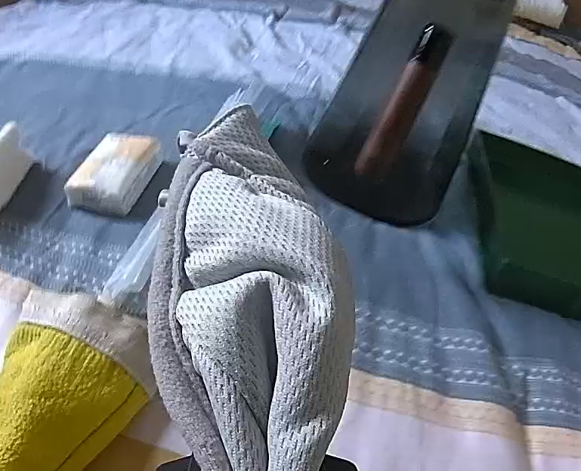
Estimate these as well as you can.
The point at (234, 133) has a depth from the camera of 13.8 centimeters.
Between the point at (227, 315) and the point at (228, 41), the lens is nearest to the point at (227, 315).
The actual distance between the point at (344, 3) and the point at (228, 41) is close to 42.8 centimeters.
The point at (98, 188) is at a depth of 33.5 centimeters.
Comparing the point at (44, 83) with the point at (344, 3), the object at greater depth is the point at (344, 3).
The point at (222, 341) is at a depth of 9.5 centimeters.
